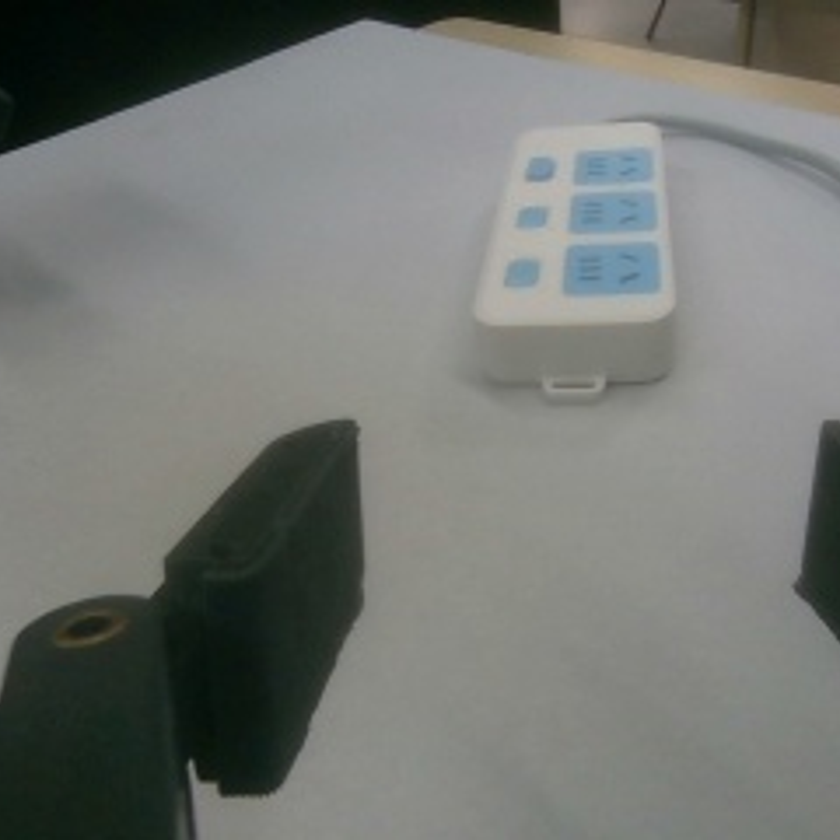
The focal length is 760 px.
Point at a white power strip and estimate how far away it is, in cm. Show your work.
Pixel: (575, 292)
Endpoints: (488, 260), (670, 260)
Apparent span = 670 - 488 = 182 px
Real span: about 6.9 cm
Depth = focal length * real span / apparent span = 760 * 6.9 / 182 = 28.8 cm
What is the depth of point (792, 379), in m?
0.270
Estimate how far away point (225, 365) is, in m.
0.311
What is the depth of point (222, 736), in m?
0.069
